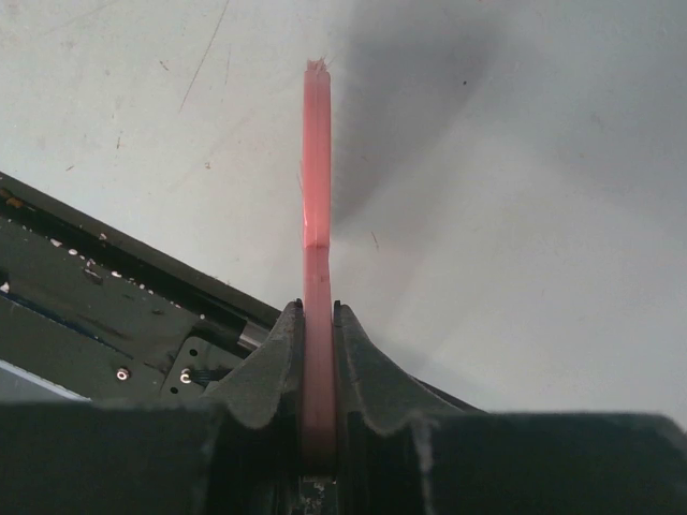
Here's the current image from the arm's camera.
Could you tell me how far apart point (402,220) and point (117,210) really are? Measure in millimeters. Answer in JSON.
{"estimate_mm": 191}
What's the depth to point (117,210)? Measure in millimeters. Answer in JSON.
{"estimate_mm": 306}
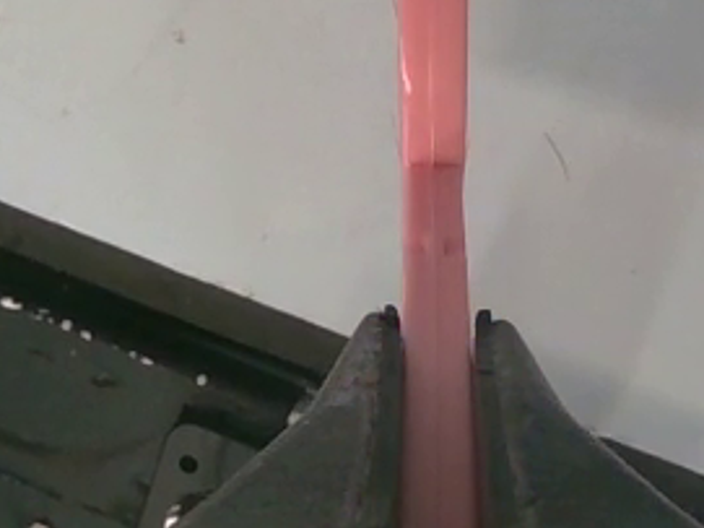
Could you tell me how far apart point (580,404) and point (71,453) really are? Measure in millimeters. Answer in JSON.
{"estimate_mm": 171}
What's the depth to point (261,175)? Measure in millimeters. Answer in JSON.
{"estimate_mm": 350}
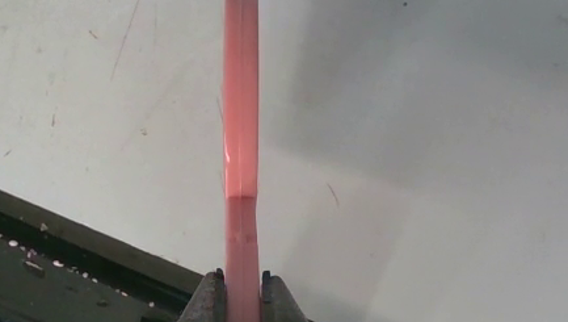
Could you tell me how far apart point (150,111) and point (399,288) really are? Measure in millimeters. Answer in JSON.
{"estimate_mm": 183}
What's the depth to point (143,270)? Measure in millimeters. Answer in JSON.
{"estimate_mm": 358}
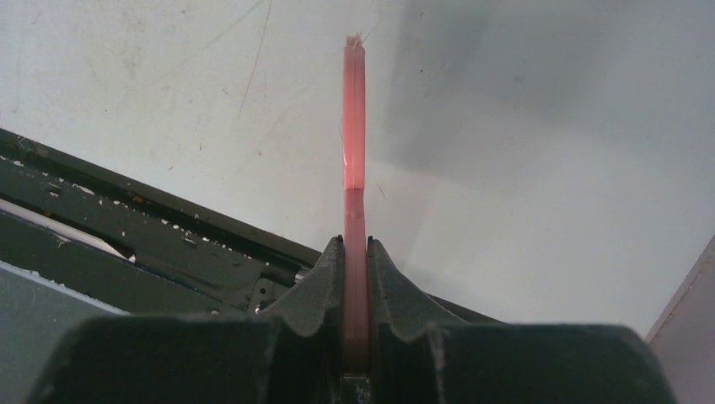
Could you tell me how far apart point (148,111) and point (482,243) really are? Measure in millimeters. Answer in JSON.
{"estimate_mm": 340}
What's the depth to point (132,212)? Measure in millimeters. Answer in JSON.
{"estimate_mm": 370}
